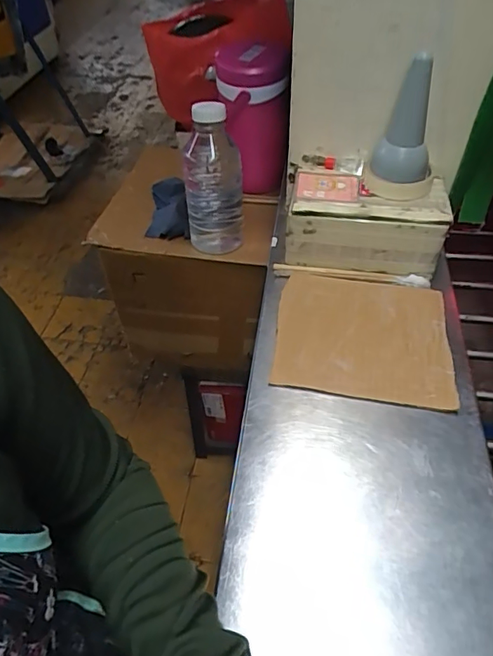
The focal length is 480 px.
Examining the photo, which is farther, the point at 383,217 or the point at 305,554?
the point at 383,217

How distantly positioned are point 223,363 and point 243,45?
569 mm

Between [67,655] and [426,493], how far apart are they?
12.40 inches

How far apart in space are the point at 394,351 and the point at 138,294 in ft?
1.675

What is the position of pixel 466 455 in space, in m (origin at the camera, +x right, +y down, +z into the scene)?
(0.209, 0.122, 0.459)

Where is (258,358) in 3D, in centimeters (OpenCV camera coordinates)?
(1.4, 3.4, 53.4)

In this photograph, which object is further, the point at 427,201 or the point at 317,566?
the point at 427,201

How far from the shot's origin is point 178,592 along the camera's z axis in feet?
0.927

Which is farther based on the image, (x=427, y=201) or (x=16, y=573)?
(x=427, y=201)

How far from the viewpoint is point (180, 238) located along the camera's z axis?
2.687ft

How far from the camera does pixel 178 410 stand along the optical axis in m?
1.439

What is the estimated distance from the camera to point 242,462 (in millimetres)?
455

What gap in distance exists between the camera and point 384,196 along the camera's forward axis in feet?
1.949

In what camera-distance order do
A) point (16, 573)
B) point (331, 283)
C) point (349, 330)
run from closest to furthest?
point (16, 573) → point (349, 330) → point (331, 283)

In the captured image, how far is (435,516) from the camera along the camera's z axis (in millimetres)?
418

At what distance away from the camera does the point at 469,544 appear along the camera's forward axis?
0.399 metres

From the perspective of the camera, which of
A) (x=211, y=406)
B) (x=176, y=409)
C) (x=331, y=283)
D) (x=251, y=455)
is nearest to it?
(x=251, y=455)

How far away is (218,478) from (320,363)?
2.834 feet

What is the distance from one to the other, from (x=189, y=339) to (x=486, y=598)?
66.9cm

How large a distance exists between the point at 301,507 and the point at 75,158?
2371 millimetres

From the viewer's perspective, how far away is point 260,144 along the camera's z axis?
2.683 feet

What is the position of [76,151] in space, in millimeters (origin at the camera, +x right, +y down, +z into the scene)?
(-862, -898, 2449)

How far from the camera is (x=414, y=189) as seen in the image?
591 mm
